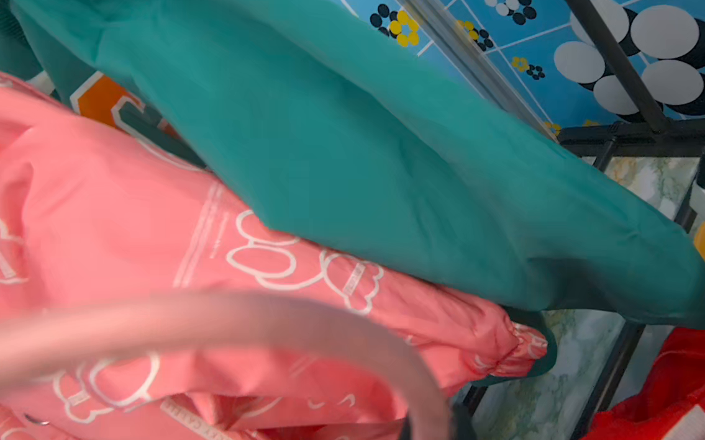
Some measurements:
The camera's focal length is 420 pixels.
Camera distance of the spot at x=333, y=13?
That's 152 millimeters.
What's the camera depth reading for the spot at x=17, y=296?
It's about 197 millimeters away.
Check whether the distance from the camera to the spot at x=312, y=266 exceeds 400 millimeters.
Nope.
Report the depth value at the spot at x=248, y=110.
The spot at x=248, y=110 sits about 180 millimeters away.
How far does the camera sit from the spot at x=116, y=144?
182 millimeters from the camera.
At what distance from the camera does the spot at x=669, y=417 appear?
I'd say 201 millimeters.
